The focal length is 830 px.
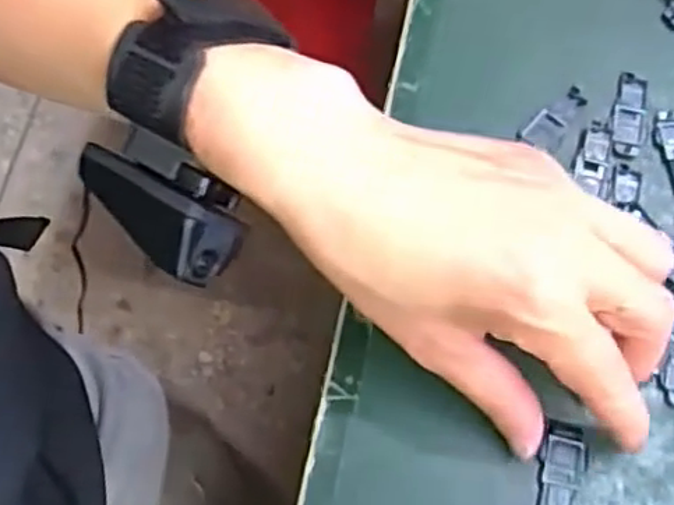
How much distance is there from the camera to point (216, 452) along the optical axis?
0.45 m

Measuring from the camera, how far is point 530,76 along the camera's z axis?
14.15 inches

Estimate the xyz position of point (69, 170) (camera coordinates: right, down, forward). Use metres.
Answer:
(-0.370, -0.113, 1.145)

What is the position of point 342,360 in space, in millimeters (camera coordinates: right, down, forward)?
(2, 41, 315)

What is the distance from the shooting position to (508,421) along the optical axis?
0.957 feet

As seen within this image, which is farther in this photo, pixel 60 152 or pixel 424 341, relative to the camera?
pixel 60 152

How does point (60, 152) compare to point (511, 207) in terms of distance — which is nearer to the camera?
point (511, 207)

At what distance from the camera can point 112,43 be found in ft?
0.92

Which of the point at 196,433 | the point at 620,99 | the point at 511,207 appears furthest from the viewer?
the point at 196,433

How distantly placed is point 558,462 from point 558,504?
0.048 ft

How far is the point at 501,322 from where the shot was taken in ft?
0.83

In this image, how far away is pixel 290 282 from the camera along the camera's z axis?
103.8cm

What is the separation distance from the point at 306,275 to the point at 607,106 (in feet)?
2.26

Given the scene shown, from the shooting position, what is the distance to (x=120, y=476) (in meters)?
0.43

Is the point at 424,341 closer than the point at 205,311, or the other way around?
the point at 424,341

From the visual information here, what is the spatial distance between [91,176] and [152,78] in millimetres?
64

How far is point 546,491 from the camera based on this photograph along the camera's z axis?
302 mm

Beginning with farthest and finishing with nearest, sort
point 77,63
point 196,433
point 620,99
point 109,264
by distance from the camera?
point 109,264 → point 196,433 → point 620,99 → point 77,63

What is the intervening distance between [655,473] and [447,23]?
0.20 meters

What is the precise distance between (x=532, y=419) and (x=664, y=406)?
6.0cm

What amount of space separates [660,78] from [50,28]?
25.2 cm

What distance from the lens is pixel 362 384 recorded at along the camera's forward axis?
0.31 meters

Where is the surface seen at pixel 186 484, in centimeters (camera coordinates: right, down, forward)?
(-7.9, 12.2, 43.8)
